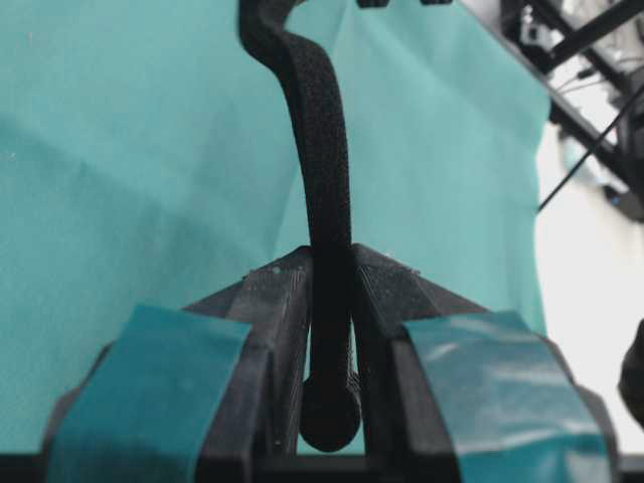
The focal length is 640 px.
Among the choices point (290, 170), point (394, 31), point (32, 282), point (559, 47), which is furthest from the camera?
point (559, 47)

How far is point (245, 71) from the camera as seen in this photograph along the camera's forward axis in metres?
0.476

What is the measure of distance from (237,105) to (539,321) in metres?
0.328

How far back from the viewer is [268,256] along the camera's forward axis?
41.2 cm

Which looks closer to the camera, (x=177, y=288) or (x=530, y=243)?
(x=177, y=288)

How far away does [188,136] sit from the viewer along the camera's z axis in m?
0.413

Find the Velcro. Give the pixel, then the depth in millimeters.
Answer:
(328, 201), 145 millimeters

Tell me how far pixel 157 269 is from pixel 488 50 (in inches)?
19.83

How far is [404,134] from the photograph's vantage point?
56.6cm

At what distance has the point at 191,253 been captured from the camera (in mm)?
375

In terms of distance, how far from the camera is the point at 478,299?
531 mm

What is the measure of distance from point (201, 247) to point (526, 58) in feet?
2.127

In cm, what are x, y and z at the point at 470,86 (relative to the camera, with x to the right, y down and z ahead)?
(16.5, -15.7, 66.9)

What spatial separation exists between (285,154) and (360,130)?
3.82 inches

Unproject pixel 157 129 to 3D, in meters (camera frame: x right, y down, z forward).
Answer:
(-0.096, -0.067, 0.399)

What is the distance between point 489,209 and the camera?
1.977ft

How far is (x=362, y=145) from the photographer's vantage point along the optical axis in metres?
0.528

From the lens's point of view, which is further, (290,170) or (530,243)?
(530,243)
